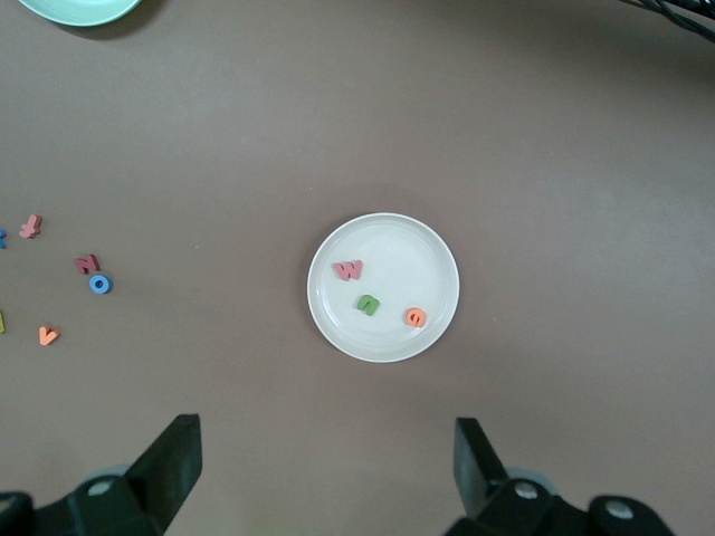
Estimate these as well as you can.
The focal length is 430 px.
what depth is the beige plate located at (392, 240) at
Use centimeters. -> Looks like 57 cm.
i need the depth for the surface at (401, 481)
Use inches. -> Around 25 in.
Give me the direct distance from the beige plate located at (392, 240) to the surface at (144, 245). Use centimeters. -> My estimate is 33 cm.
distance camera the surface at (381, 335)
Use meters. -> Roughly 0.59 m.
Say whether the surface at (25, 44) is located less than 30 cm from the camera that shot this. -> Nope.
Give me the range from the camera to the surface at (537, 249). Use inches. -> 23 in.
